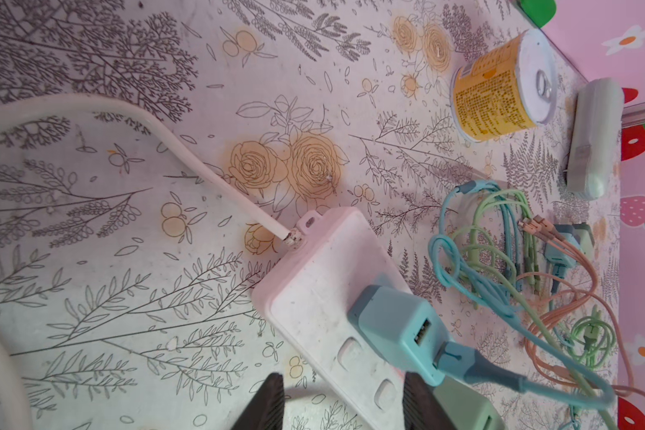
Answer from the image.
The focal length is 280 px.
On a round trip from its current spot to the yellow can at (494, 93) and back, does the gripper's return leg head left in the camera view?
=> Yes
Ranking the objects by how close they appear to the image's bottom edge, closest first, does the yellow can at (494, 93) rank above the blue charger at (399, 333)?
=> No
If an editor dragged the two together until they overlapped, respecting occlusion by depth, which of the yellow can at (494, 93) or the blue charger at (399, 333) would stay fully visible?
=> The blue charger
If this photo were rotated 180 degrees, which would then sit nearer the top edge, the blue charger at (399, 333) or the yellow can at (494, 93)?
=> The blue charger
